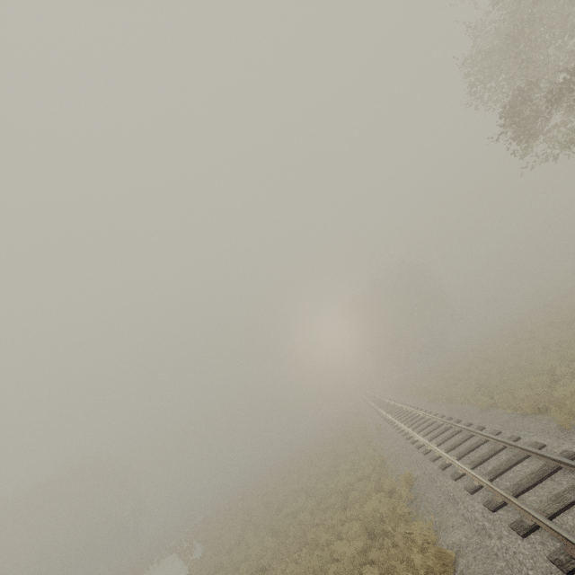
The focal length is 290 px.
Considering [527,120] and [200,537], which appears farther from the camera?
[200,537]

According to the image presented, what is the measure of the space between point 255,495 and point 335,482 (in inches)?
653

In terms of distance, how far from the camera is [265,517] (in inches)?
749

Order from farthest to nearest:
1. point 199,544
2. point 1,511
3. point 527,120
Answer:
point 1,511 → point 199,544 → point 527,120

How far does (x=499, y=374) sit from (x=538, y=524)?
15710mm

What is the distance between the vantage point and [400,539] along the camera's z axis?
28.2ft

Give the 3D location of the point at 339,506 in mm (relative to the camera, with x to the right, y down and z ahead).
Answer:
(2454, 10392, 13656)

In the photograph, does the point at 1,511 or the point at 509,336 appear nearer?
the point at 509,336

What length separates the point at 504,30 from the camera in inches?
556

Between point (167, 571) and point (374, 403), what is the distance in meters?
28.7

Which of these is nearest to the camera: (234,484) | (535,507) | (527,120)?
(535,507)

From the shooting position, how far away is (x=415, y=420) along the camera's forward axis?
1898 centimetres

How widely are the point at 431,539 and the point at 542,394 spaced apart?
304 inches

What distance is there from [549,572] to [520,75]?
18.4 m

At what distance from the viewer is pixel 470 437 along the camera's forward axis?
1134 cm

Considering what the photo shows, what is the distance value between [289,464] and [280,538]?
23.7 m

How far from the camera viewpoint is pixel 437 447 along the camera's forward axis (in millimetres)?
11727

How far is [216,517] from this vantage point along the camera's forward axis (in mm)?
31828

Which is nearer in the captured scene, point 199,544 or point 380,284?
point 199,544
